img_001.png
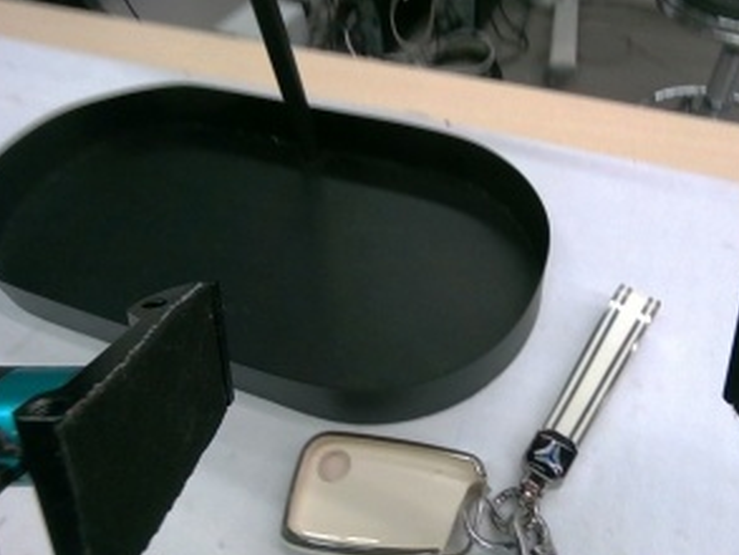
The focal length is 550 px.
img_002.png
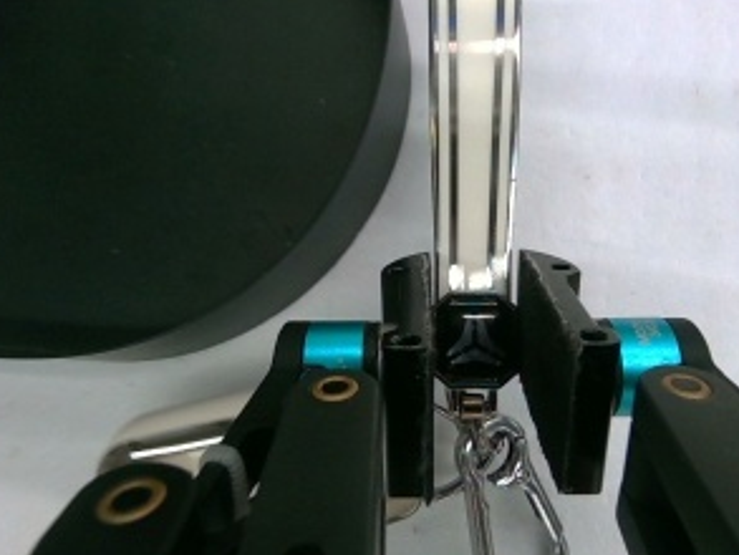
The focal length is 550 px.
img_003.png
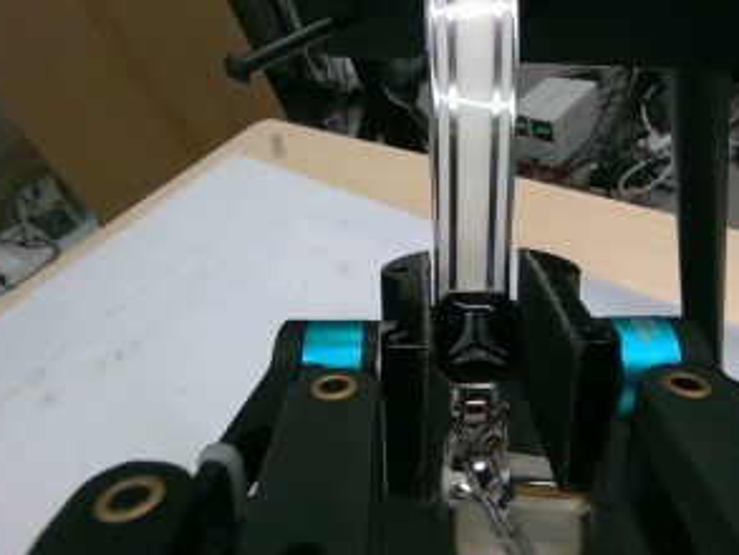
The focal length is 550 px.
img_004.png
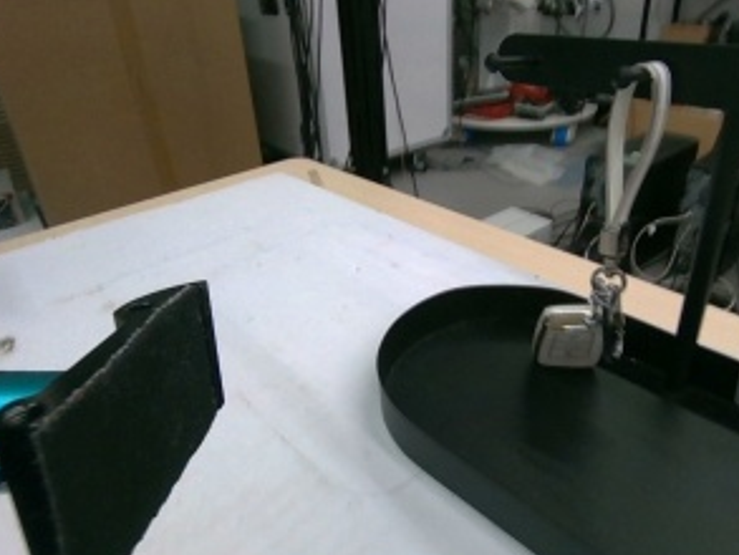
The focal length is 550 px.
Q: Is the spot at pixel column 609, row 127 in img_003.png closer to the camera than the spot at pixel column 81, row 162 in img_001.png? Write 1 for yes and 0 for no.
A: 0
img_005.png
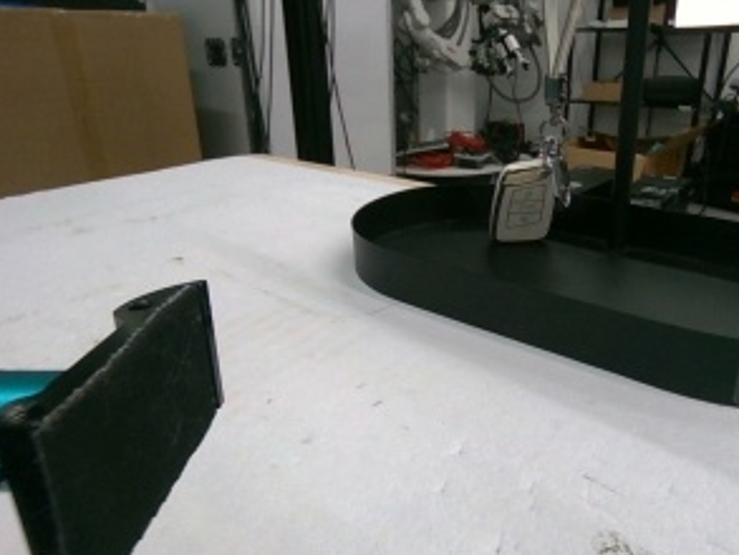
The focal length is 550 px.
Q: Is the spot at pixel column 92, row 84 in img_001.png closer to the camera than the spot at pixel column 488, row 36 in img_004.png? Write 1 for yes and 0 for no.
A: 1
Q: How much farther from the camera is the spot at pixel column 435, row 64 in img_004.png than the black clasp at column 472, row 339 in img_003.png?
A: 237.2 cm.
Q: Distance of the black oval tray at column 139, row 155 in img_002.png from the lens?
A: 16.0 cm.
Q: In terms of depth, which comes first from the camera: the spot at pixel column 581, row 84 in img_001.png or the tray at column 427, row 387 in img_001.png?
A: The tray at column 427, row 387 in img_001.png.
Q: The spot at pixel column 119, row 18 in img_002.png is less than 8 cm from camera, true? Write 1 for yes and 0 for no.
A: 0
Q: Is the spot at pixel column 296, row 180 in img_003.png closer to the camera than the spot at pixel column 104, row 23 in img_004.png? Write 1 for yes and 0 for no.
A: 1
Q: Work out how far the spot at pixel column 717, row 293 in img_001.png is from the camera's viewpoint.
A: 23.6 cm.
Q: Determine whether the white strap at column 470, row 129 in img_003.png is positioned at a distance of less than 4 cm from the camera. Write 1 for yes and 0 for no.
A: 0
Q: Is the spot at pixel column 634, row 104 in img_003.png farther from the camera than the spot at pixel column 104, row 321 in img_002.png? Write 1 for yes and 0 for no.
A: 1
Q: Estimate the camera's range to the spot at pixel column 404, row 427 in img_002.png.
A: 7.9 cm.
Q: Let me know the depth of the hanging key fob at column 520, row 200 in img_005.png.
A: 35.9 cm.
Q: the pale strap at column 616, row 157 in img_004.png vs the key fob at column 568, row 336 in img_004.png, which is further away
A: The key fob.
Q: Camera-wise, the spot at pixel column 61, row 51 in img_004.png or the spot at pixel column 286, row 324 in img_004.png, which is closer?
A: The spot at pixel column 286, row 324 in img_004.png.
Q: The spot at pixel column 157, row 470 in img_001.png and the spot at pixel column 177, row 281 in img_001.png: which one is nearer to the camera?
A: The spot at pixel column 157, row 470 in img_001.png.
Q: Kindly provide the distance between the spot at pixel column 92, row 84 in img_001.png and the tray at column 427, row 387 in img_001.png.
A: 35.4 cm.
